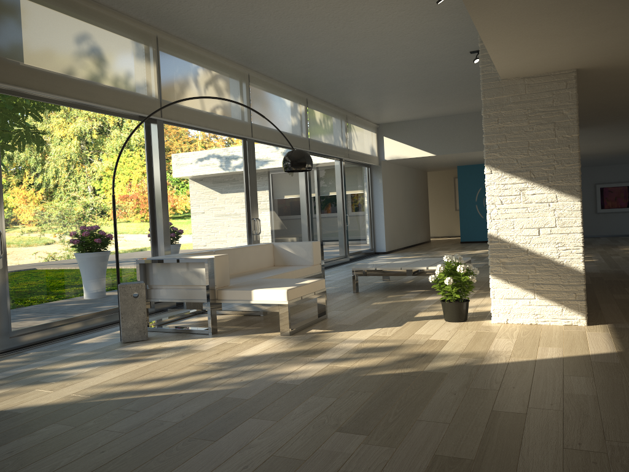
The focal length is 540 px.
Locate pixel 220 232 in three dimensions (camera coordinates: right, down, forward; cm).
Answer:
(-119, 5, 690)

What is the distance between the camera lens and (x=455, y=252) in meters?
12.3

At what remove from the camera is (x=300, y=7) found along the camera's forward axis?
5.48 meters

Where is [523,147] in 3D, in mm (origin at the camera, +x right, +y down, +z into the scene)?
(1642, -639, 4289)

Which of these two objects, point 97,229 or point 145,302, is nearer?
point 145,302

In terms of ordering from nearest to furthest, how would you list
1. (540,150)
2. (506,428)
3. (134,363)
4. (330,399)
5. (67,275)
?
(506,428)
(330,399)
(134,363)
(540,150)
(67,275)

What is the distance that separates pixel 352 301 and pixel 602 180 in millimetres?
11805

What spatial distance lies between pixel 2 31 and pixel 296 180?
5.24 m

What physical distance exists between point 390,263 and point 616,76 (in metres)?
3.31

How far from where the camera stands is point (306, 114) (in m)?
9.24

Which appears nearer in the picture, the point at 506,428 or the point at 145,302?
the point at 506,428

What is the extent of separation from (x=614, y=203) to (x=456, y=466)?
1498 cm

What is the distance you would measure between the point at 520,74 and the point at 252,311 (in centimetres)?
321

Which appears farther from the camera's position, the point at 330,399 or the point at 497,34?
the point at 497,34

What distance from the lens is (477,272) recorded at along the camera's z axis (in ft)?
15.2

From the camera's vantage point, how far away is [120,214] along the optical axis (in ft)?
18.0

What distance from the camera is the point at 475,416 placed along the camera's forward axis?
2446 millimetres

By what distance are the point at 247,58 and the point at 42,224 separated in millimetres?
3566

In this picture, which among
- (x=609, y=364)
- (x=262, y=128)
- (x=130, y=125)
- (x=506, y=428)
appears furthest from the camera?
(x=262, y=128)

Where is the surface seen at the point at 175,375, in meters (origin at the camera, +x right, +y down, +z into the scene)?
(-0.86, 0.91, 3.37)

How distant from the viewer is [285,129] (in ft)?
27.9

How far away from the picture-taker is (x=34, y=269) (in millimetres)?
4567

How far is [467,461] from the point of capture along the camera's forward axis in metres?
2.02
